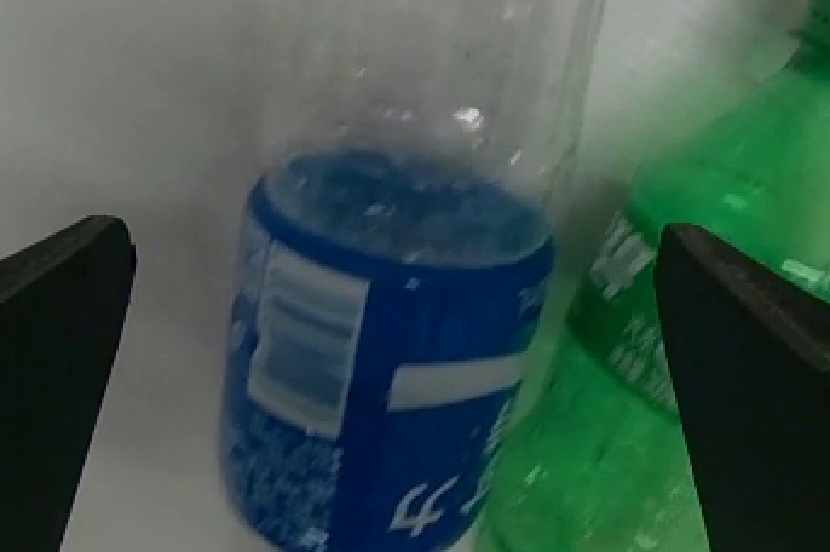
In the camera image, the blue label near column 405, row 274 is absent from which side of the green bottle near column 780, row 180: left or right? Right.
If the green bottle near column 780, row 180 slid into the blue label near column 405, row 274, which way would the blue label near column 405, row 274 get knocked from the camera's view, right or left? Left.
